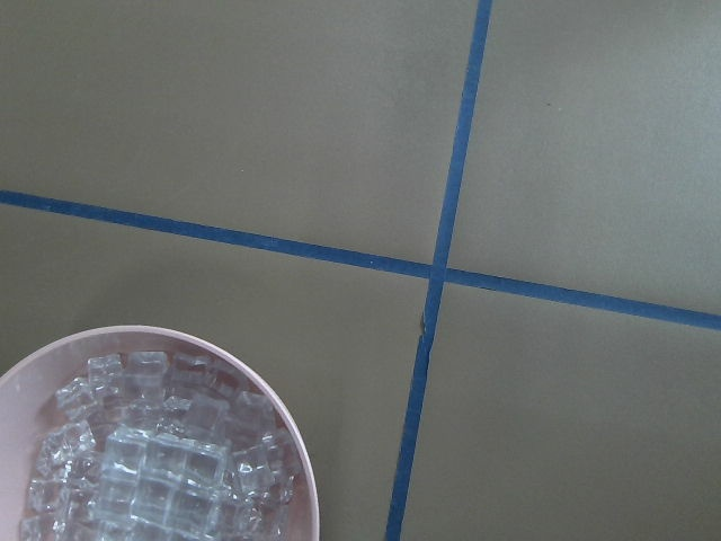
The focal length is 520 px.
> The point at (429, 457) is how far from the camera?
Maybe 35.5 cm.
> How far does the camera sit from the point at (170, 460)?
About 30.8 cm from the camera.
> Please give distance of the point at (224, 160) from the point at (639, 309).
The distance is about 31.2 cm.
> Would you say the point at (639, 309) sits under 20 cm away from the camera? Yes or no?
no
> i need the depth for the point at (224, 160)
38.2 cm from the camera.
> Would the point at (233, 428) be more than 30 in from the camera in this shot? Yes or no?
no
